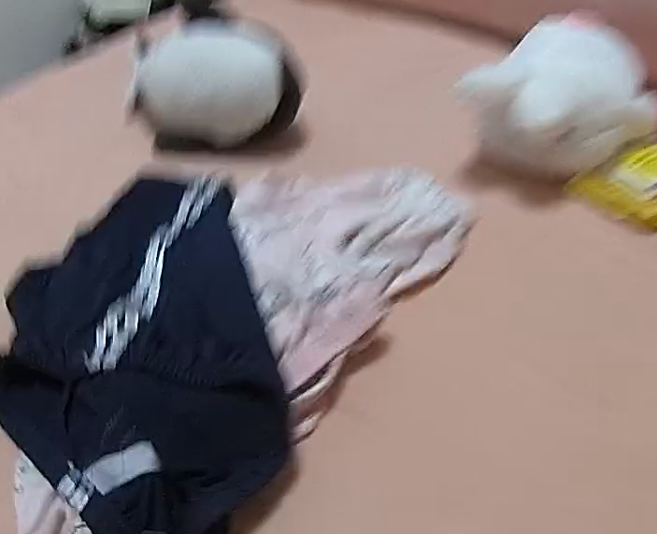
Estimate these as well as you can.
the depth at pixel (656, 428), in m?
0.308 m.
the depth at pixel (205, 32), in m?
0.538 m.
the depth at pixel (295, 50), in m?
0.803 m.
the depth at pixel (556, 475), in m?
0.291 m.
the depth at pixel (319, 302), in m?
0.362 m.
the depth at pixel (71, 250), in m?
0.445 m.
